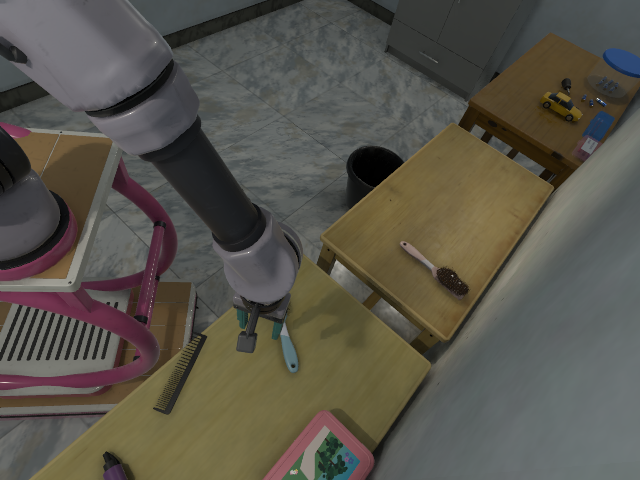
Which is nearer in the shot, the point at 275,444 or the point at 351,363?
the point at 275,444

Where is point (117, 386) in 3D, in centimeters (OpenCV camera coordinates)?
(-69.5, 50.3, 130.1)

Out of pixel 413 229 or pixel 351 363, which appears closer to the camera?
pixel 351 363

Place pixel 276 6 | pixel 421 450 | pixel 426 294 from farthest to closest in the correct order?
pixel 276 6
pixel 426 294
pixel 421 450

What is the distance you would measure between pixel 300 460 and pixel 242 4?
3.204 meters

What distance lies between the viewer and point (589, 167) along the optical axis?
1108 mm

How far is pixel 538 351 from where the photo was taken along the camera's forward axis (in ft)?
1.486

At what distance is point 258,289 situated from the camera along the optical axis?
472 mm

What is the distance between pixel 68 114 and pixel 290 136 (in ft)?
4.247

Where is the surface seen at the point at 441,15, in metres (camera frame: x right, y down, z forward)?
(0.849, -1.568, 2.650)

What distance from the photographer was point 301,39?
3.039 meters

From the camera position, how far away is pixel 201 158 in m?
0.334

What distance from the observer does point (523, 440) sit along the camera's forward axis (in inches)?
13.28

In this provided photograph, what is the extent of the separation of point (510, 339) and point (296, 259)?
1.190ft

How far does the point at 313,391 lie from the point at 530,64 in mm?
1801

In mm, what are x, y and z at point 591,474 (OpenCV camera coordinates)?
(171, 147, 238)

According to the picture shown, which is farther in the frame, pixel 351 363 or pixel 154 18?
pixel 154 18

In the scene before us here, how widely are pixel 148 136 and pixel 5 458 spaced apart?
161.3cm

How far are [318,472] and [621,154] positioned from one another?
93.4 cm

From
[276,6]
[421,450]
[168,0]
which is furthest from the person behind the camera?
[276,6]

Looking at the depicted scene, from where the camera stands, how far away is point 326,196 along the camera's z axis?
7.123 feet

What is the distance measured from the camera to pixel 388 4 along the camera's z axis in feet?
10.834

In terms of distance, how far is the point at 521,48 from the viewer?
2.826 metres
